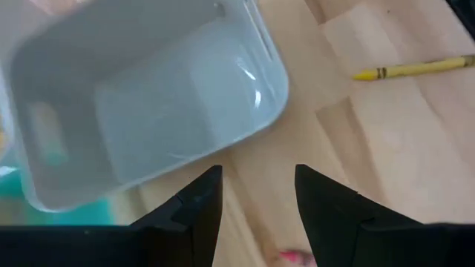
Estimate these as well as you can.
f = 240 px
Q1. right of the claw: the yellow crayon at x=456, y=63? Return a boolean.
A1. true

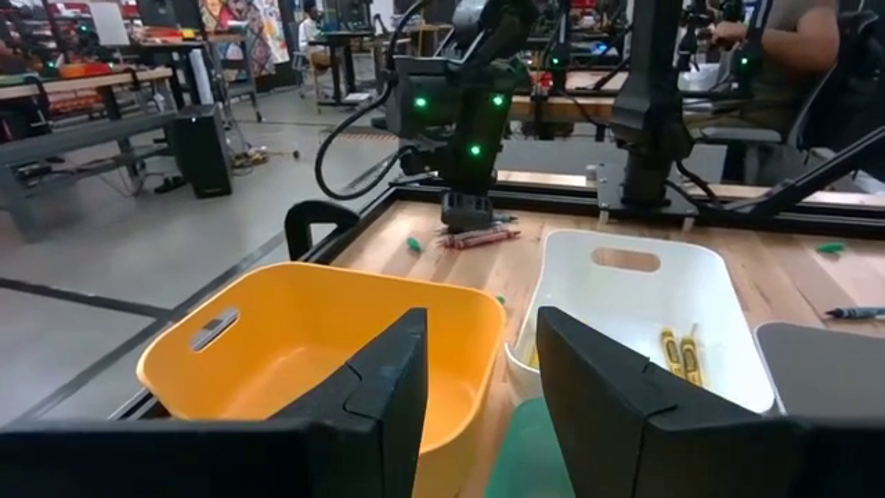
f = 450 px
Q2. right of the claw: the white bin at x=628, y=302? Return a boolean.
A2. true

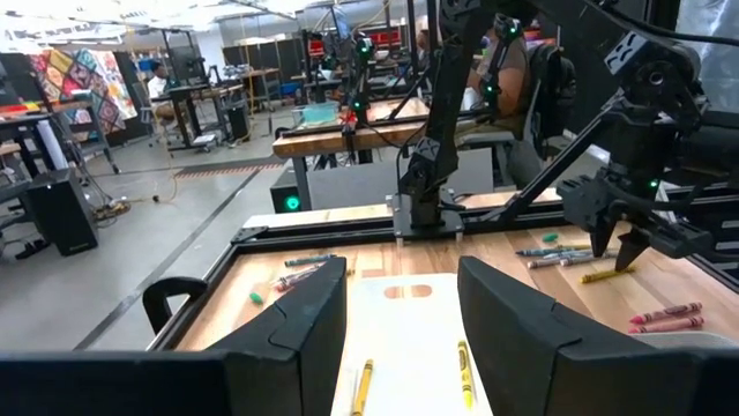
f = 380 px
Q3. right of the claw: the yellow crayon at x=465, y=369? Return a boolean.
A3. true

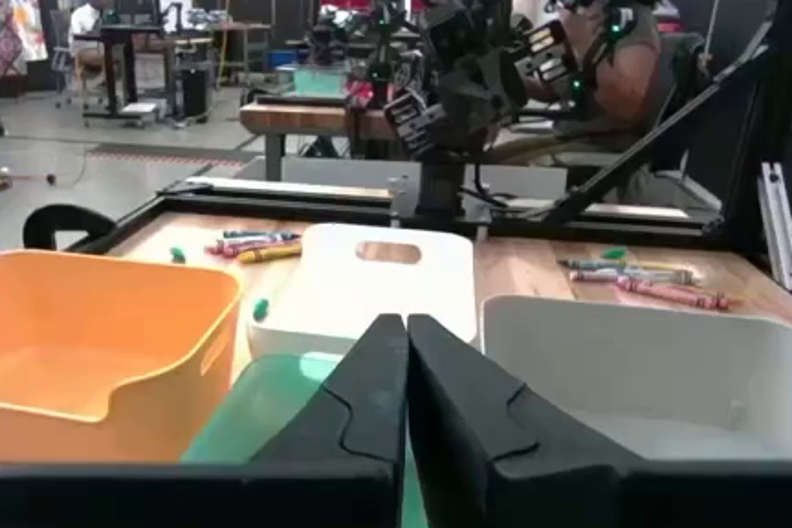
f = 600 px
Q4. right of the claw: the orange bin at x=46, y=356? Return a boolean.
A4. false

